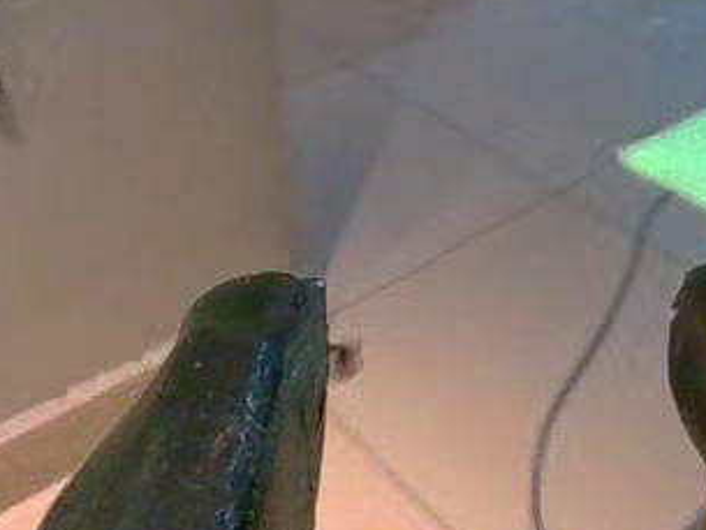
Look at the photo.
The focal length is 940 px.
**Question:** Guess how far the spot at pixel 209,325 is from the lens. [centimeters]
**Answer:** 8.3

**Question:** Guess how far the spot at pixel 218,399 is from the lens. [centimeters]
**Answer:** 7.2

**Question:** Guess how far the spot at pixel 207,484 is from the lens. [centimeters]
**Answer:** 6.4

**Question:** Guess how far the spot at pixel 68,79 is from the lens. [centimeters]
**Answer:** 82.8

